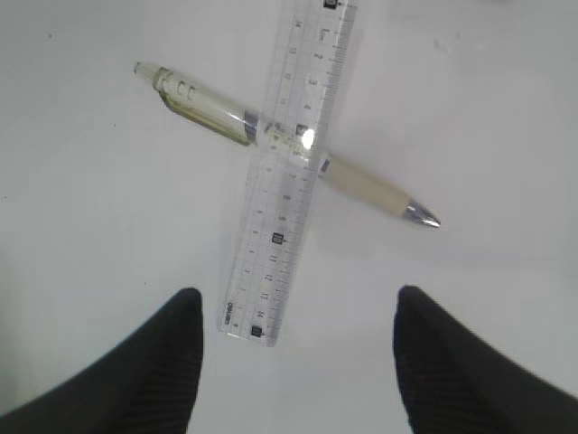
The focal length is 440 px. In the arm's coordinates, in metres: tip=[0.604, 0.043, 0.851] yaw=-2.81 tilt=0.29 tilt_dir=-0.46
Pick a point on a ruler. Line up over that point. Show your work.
Ruler: pixel (313, 33)
Spot straight below the gripper: (333, 242)
Offset right in the picture ≈ -0.008 m
Offset up in the picture ≈ 0.087 m
Picture right, in the arm's axes = (cos(yaw), sin(yaw)) = (cos(-2.81), sin(-2.81)) = (-0.946, -0.326)
Picture up, in the arm's axes = (-sin(yaw), cos(yaw)) = (0.326, -0.946)
Move = offset right × picture right + offset up × picture up = -0.008 × (-0.946, -0.326) + 0.087 × (0.326, -0.946) = (0.036, -0.080) m
New position = tip + move = (0.604, 0.043) + (0.036, -0.080) = (0.640, -0.037) m
Distance to move = √(0.036² + (-0.080)²) = 0.088 m
Lined up before moving (within 0.02 m)? 0.088 ≥ 0.02, so no
